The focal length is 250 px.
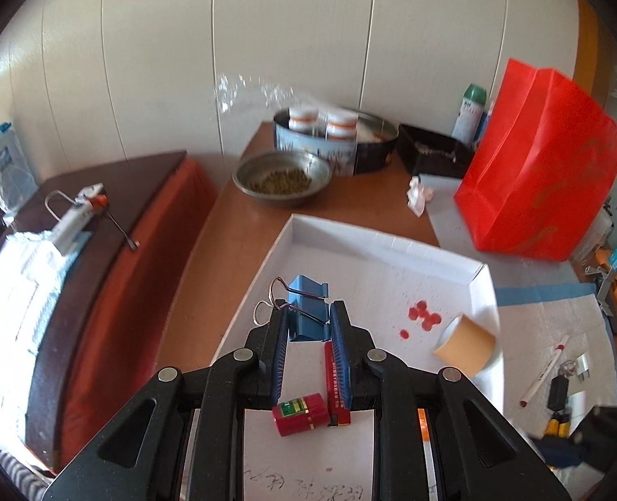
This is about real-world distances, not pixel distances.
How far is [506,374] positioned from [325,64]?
27.61 inches

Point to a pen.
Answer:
(545, 370)

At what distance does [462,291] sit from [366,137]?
1.038 ft

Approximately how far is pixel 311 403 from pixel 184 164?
68.8cm

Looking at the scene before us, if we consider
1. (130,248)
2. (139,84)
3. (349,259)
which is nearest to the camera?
(349,259)

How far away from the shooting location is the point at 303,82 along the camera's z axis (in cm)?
53.2

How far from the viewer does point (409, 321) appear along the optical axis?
0.243 metres

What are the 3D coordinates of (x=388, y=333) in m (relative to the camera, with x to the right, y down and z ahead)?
(0.081, 0.084, 0.234)

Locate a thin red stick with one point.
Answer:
[334,386]

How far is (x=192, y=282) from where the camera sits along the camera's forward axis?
0.259 m

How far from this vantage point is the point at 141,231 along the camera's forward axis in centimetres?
43.9

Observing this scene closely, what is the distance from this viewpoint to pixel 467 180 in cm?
35.2

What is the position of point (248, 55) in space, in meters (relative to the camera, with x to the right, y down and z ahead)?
(-0.150, -0.491, 0.472)

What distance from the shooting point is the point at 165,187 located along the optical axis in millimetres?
540

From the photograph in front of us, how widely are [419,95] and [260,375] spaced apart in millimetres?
719

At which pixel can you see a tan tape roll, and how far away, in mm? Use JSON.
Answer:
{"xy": [464, 345], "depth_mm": 179}

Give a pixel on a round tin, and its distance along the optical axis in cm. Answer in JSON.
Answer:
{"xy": [335, 145], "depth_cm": 38.7}

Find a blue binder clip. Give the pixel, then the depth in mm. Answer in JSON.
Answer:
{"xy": [307, 311], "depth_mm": 115}

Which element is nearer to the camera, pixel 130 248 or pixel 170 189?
pixel 130 248

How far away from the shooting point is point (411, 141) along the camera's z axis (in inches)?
17.41

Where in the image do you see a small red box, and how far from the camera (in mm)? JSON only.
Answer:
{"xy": [299, 414], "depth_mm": 155}

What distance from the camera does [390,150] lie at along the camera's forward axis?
433 mm

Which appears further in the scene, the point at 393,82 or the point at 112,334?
the point at 393,82
